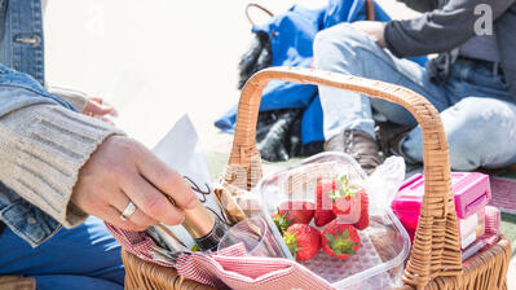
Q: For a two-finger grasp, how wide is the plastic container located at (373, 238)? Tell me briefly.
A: Looks like 11.5 cm.
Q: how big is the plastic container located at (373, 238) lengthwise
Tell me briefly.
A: It comes to about 18.7 cm.
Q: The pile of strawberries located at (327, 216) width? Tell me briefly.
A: Around 10.5 cm, I'd say.
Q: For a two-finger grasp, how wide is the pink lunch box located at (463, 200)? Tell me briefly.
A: The pink lunch box located at (463, 200): about 10.8 cm.
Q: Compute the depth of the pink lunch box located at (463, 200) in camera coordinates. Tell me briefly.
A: It's about 92.2 cm away.
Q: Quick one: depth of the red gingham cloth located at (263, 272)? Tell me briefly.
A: It's about 82.2 cm away.
